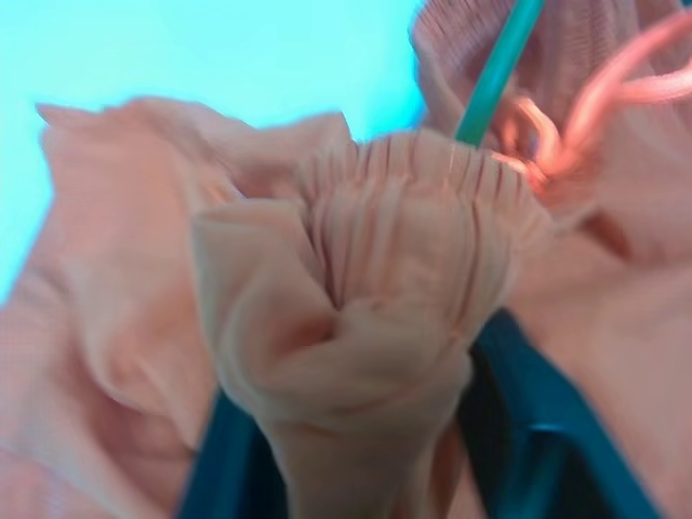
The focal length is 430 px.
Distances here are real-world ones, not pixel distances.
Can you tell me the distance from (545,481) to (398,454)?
0.073 feet

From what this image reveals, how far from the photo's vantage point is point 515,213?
73mm

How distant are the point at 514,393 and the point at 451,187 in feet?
0.11

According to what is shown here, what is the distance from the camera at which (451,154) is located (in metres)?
0.07

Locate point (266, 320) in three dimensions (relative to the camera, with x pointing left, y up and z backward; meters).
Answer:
(0.011, -0.008, -0.059)

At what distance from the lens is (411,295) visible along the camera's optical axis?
6.2 centimetres

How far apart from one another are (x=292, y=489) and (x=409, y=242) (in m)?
0.04

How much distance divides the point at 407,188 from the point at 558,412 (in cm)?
3.9

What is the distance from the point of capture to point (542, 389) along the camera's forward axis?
0.203 ft

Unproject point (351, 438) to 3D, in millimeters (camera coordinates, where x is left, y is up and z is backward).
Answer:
(-1, -24, -58)

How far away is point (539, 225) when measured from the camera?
77 millimetres

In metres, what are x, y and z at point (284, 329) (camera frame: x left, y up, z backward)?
(0.008, -0.009, -0.060)

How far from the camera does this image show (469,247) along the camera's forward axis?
64 millimetres

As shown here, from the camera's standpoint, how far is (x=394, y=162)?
0.229ft

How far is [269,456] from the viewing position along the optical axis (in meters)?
0.06

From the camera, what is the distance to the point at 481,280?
65 mm

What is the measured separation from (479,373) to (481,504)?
2.1 centimetres

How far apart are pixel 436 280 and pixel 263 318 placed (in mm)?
25
